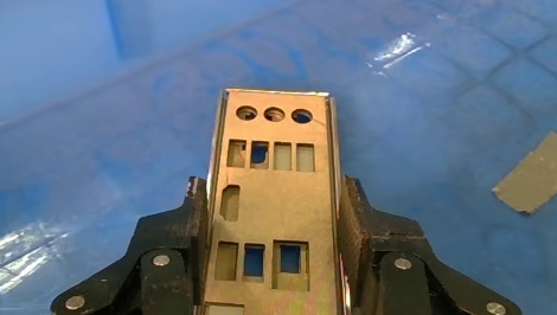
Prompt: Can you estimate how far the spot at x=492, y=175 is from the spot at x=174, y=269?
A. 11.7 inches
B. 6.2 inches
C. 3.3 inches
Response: B

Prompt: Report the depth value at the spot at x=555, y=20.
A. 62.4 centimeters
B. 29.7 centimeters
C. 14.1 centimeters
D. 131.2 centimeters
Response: B

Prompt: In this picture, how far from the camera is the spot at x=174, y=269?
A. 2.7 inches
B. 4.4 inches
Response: B

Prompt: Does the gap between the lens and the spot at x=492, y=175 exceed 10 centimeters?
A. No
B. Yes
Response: B

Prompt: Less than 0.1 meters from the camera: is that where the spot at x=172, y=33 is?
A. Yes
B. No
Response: B

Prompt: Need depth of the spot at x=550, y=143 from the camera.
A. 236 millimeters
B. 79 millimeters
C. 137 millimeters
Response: A

